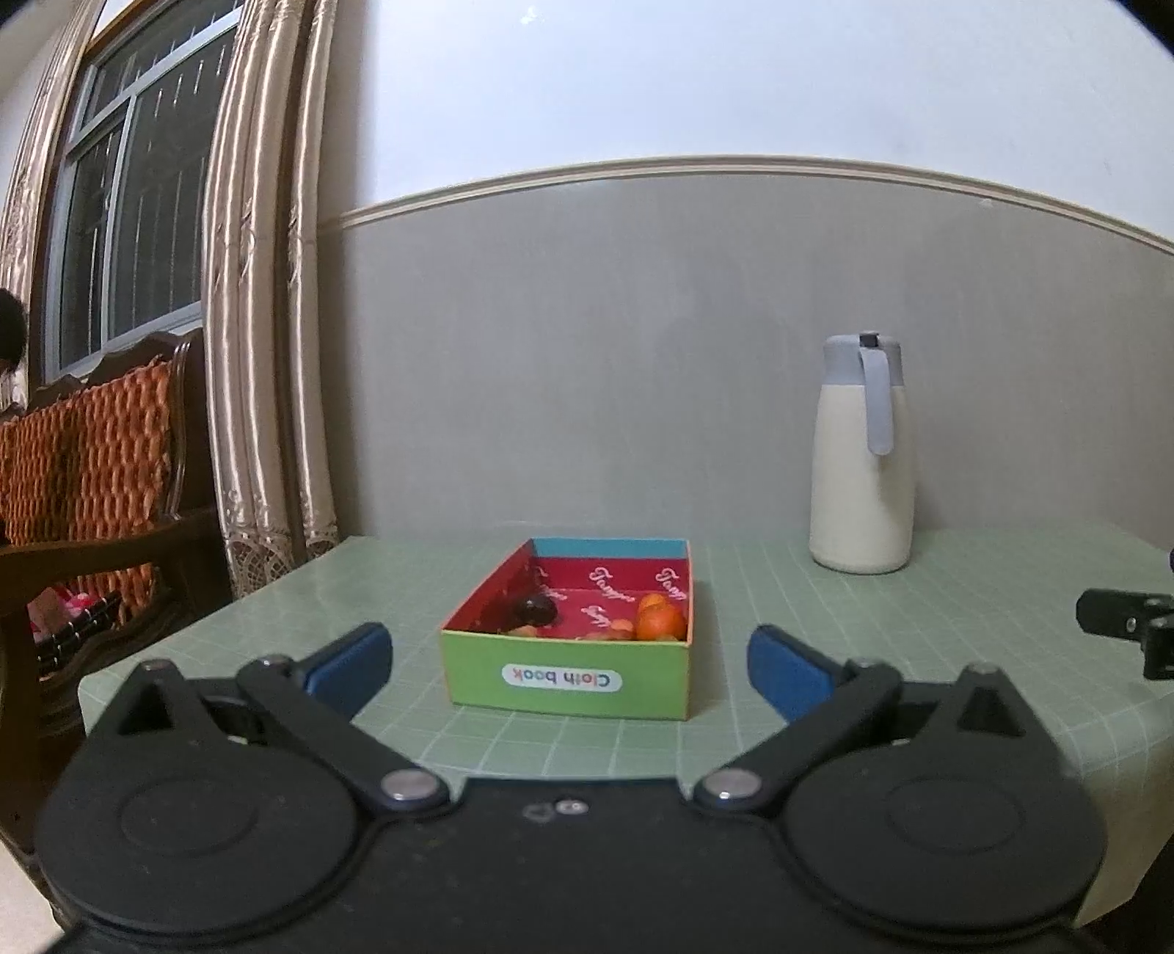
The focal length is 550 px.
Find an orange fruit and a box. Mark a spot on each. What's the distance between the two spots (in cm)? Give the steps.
Orange fruit: pixel (658, 621), depth ≈ 40.5 cm
Box: pixel (596, 581), depth ≈ 55.9 cm
Difference in the image plane ≈ 4.1 cm
Depth difference = 55.9 - 40.5 = 15.4 cm
Distance = √(difference in the image plane² + depth difference²) = √(4.1² + 15.4²) = 15.9 cm
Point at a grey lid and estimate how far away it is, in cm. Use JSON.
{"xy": [841, 349], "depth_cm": 52.5}
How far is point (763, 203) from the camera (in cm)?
66.7
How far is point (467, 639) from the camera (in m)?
0.341
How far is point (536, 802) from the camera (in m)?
0.057
